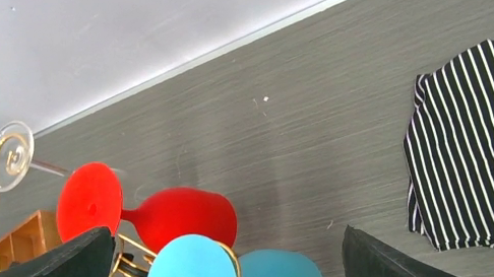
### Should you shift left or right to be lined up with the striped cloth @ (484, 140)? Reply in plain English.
From what I can see, right.

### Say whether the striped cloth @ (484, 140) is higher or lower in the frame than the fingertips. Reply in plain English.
In the frame, the striped cloth @ (484, 140) appears higher than the fingertips.

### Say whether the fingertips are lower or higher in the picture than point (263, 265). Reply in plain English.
The fingertips are higher in the picture.

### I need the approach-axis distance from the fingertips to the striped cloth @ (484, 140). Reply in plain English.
That'd be 22.2 cm.

